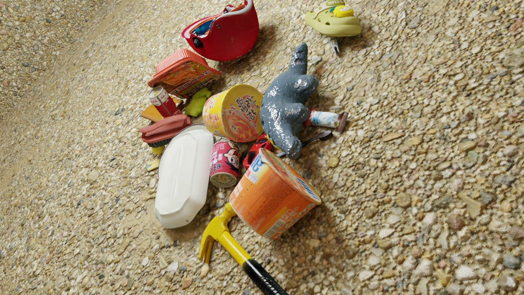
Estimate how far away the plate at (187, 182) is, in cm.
91.4
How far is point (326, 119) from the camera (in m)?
0.792
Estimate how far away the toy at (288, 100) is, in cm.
83.9
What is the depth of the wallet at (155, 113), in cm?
121.6
